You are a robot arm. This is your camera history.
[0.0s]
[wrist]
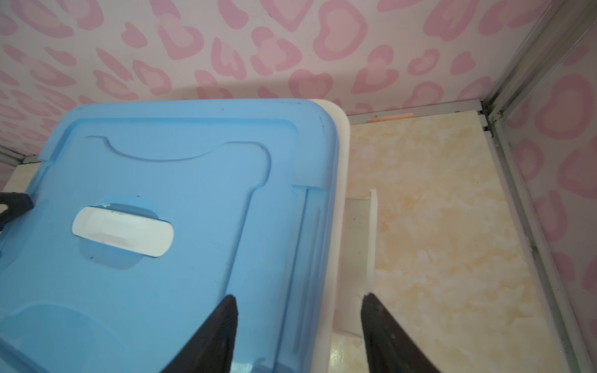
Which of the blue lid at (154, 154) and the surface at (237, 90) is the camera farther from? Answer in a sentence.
The surface at (237, 90) lies farther out.

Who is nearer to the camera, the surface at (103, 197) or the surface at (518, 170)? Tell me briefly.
the surface at (103, 197)

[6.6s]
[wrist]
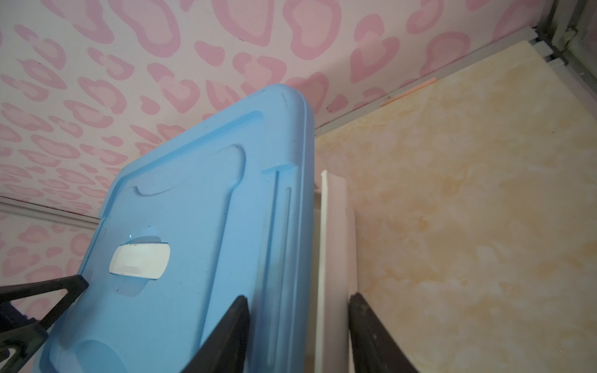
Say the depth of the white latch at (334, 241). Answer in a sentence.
The depth is 9.9cm.

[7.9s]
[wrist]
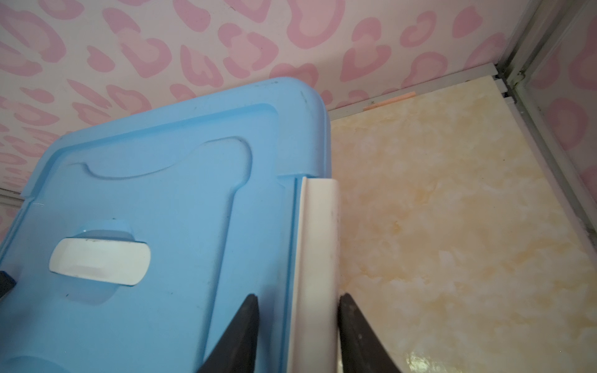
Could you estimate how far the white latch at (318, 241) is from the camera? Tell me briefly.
Approximately 9.6cm.

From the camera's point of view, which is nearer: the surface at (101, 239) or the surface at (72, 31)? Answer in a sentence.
The closer one is the surface at (101, 239).

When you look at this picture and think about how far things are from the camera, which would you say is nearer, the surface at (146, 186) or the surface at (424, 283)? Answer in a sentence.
The nearer one is the surface at (146, 186).

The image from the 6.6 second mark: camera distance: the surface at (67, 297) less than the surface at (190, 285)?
Nope.

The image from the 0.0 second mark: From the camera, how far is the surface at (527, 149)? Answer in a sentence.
It's roughly 31.1cm from the lens.

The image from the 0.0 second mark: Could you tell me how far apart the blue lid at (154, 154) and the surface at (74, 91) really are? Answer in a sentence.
I'd say 38.1cm.

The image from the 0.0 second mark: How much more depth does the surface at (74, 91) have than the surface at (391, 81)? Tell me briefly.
Just about 6.2cm.

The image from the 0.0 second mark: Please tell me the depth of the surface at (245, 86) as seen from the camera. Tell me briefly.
35.8cm or so.

